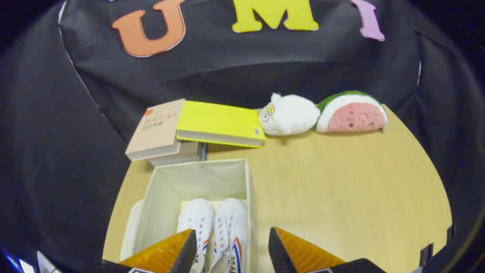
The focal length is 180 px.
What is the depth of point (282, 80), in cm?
64.1
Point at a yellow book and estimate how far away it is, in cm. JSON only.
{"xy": [214, 123], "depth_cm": 49.8}
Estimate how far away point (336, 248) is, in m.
0.278
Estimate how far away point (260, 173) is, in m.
0.474
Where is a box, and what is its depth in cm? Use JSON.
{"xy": [214, 181], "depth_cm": 36.0}
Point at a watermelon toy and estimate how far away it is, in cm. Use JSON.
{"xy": [352, 112], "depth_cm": 43.5}
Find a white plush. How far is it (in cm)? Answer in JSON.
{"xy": [289, 115], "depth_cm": 48.4}
